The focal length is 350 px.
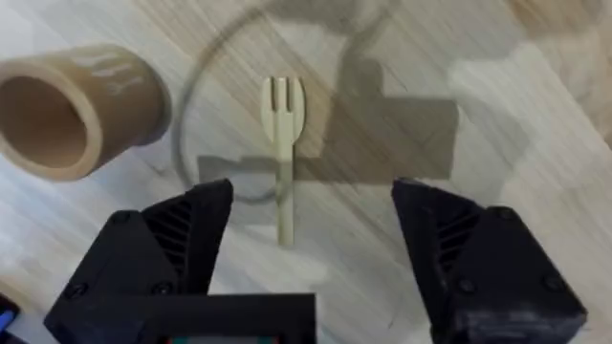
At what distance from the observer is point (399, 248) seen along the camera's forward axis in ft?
0.775

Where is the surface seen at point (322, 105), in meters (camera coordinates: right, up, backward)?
(0.007, 0.035, -0.199)

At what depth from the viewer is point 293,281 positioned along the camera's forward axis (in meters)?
0.257

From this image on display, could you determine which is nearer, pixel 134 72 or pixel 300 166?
pixel 134 72

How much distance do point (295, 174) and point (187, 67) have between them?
8.8cm

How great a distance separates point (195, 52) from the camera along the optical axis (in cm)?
19.2

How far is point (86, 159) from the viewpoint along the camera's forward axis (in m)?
0.161

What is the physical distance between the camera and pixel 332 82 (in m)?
0.193

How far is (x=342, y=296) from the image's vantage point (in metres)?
0.259

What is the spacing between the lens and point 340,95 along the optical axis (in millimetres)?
195

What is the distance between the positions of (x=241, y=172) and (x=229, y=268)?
0.081 metres

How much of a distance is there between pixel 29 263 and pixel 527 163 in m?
0.362

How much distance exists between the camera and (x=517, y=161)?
0.203 m

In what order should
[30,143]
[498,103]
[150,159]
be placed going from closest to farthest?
[30,143] → [498,103] → [150,159]

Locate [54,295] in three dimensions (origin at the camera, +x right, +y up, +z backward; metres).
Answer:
(-0.210, -0.106, -0.287)

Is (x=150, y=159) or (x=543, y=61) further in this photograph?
(x=150, y=159)

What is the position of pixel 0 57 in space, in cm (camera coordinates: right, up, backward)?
(-18.0, 6.4, -20.4)

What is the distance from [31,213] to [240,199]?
0.157m

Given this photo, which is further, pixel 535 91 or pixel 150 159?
pixel 150 159

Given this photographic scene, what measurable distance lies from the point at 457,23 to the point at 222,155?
150mm

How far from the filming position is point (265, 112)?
20.0 centimetres

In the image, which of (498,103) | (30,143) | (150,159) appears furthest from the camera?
(150,159)

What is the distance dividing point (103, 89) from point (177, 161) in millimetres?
70
